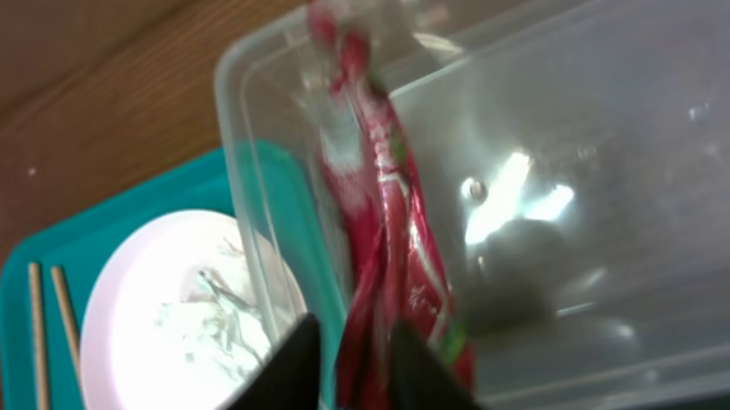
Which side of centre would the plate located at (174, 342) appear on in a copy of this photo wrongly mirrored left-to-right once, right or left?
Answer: right
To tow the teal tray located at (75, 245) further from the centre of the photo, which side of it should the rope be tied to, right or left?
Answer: left
